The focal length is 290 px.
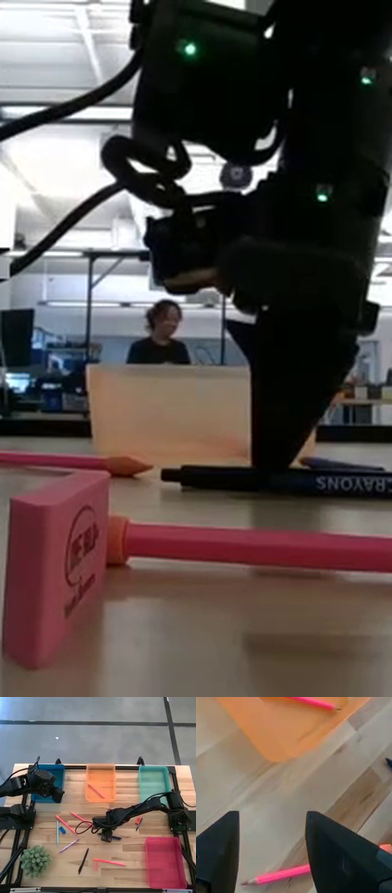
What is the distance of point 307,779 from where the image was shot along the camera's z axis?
34.3 centimetres

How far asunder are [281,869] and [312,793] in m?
0.10

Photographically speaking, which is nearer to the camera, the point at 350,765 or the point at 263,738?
the point at 263,738

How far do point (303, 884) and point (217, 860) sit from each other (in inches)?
10.08

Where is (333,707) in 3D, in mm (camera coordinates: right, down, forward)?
(50, -115, 380)

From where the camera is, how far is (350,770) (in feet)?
1.24

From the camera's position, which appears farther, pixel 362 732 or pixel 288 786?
pixel 362 732

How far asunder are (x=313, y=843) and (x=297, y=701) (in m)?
0.30

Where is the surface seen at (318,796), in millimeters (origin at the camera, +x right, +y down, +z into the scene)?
(27, 2, 345)

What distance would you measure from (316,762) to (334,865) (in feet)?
0.92

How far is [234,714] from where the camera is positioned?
0.31 metres

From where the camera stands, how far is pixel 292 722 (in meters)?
0.35

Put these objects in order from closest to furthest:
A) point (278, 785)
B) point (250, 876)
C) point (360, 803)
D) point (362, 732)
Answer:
point (250, 876)
point (278, 785)
point (360, 803)
point (362, 732)

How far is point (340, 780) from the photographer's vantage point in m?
0.37

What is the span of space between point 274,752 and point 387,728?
0.680 ft

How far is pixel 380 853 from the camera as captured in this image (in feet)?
0.25

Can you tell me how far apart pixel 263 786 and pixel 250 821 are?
0.139ft

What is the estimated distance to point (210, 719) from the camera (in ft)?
0.98

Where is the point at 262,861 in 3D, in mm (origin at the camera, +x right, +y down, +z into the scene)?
(-33, 67, 293)

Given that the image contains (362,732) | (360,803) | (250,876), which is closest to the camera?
(250,876)

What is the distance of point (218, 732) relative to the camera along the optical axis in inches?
11.86

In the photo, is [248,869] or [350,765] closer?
[248,869]

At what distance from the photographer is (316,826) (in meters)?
0.09
